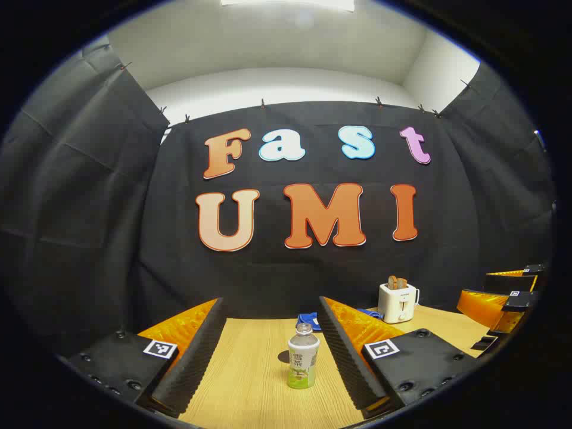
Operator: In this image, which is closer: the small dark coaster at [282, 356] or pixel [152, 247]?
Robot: the small dark coaster at [282, 356]
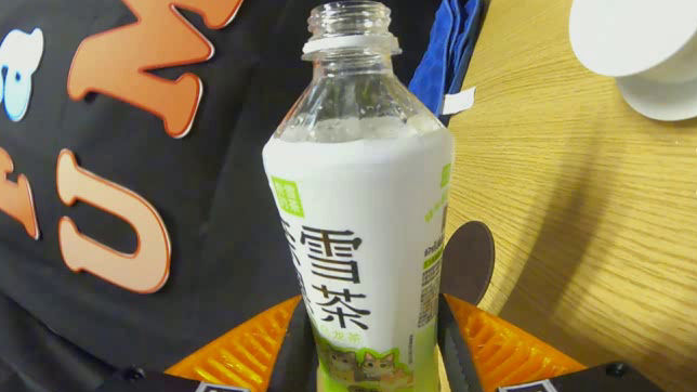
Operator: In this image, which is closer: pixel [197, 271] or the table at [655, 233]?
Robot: the table at [655, 233]
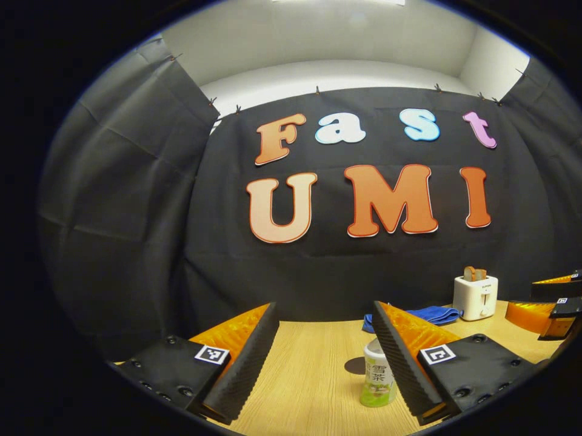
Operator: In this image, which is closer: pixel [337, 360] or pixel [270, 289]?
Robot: pixel [337, 360]
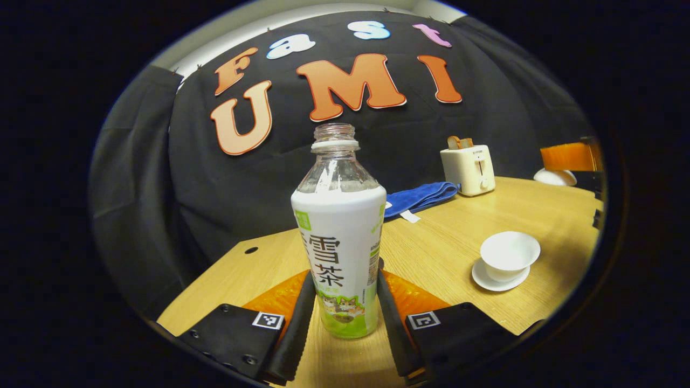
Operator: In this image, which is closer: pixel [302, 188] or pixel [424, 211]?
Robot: pixel [302, 188]
